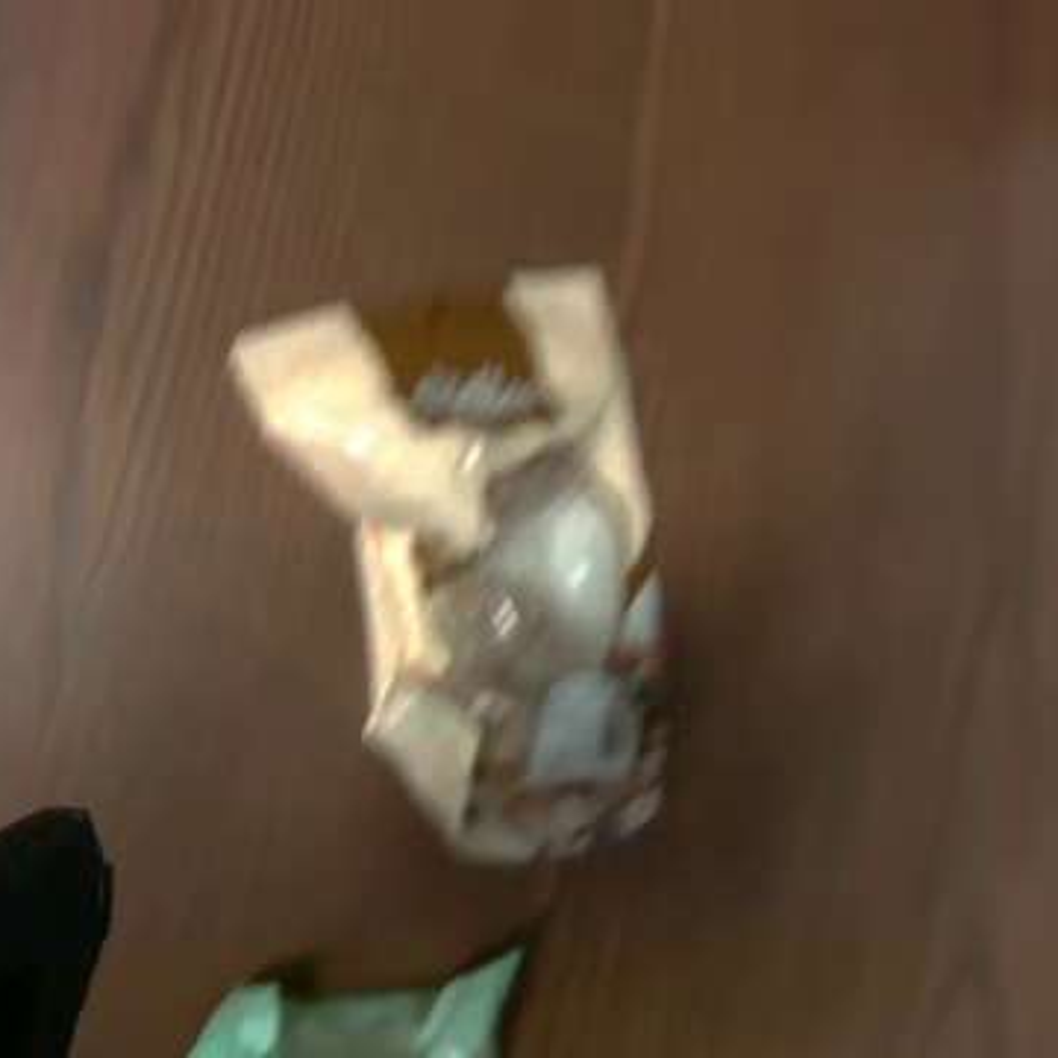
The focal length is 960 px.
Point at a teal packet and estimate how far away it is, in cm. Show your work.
Location: (462, 1012)
Edges: (224, 1003), (504, 1003)
Size in the image = 504 − 224 = 280 px
Actual size ≈ 9.4 cm
Depth = focal length × actual size / size in the image = 960 × 9.4 / 280 = 32.2 cm
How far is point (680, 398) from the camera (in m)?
0.418
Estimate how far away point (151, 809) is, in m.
0.322
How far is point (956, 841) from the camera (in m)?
0.478
